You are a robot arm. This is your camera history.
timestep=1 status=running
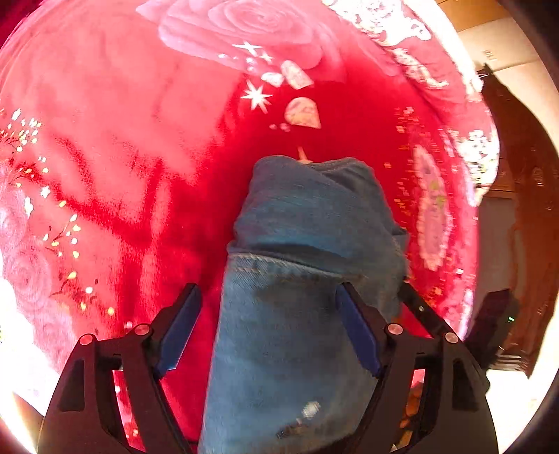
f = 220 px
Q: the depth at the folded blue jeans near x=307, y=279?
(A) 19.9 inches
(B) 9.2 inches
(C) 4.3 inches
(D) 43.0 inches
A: C
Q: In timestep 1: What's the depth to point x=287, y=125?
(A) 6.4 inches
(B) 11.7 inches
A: A
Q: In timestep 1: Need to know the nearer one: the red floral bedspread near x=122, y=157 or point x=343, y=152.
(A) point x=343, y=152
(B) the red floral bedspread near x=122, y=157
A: B
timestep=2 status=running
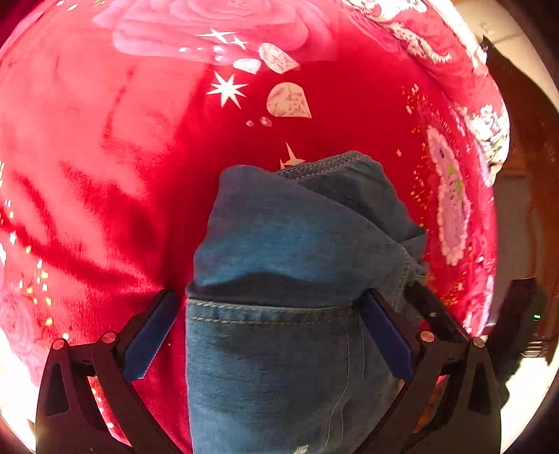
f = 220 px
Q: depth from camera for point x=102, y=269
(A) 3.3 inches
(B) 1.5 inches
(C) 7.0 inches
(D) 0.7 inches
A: A
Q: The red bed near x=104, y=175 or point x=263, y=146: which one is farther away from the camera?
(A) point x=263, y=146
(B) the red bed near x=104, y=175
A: A
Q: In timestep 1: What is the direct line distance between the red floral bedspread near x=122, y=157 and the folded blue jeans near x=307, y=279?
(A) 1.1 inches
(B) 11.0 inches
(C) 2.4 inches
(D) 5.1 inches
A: D
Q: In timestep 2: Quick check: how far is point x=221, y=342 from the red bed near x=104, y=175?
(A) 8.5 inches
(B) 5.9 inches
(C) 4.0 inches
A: C
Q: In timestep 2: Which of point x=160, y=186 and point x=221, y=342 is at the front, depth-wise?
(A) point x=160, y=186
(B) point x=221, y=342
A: B
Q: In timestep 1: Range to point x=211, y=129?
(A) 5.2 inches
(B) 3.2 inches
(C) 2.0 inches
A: A
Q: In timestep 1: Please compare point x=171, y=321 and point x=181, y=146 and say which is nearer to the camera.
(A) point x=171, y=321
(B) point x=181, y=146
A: A
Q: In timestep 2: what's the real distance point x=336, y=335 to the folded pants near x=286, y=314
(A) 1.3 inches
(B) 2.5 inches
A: A
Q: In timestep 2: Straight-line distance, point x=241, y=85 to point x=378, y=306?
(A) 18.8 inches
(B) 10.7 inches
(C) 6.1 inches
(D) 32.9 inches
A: C
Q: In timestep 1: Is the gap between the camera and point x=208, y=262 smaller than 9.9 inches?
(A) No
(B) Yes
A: B
